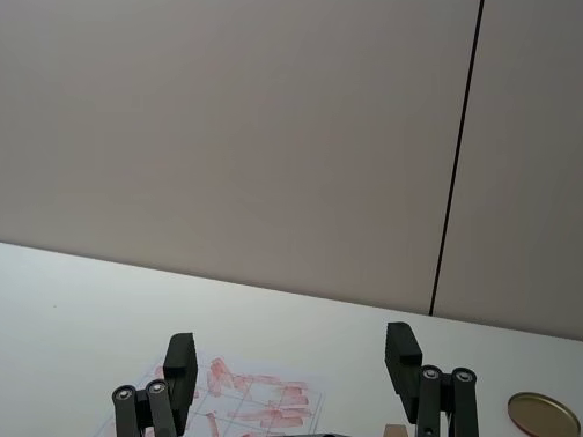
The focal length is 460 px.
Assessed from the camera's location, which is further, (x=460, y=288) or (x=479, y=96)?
(x=460, y=288)

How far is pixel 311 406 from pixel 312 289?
0.203 metres

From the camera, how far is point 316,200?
0.600 metres

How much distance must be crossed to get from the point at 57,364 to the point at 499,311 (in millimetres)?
546

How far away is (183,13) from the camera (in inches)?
21.68

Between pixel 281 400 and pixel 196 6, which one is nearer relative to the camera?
pixel 281 400

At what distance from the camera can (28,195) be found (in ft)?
2.384

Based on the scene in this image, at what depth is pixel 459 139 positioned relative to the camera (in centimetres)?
52.8

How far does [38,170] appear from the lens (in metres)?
0.701

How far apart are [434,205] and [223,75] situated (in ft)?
1.000

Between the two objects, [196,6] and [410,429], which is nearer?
[410,429]

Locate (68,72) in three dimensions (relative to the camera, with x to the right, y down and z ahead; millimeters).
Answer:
(-310, -204, 622)

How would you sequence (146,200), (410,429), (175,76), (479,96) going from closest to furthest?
(410,429) → (479,96) → (175,76) → (146,200)

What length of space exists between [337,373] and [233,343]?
13.1cm

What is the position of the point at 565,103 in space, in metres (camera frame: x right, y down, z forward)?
(0.285, -0.120, 0.482)

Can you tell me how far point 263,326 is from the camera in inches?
23.00

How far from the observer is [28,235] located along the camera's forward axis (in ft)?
2.482

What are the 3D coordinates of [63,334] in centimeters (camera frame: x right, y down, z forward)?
(-28.8, 14.7, 55.9)

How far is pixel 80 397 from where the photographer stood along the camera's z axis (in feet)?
1.553

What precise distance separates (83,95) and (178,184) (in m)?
0.182

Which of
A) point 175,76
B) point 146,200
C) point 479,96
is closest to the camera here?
point 479,96

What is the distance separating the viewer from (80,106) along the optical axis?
63.9cm

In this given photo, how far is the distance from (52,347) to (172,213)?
238 millimetres
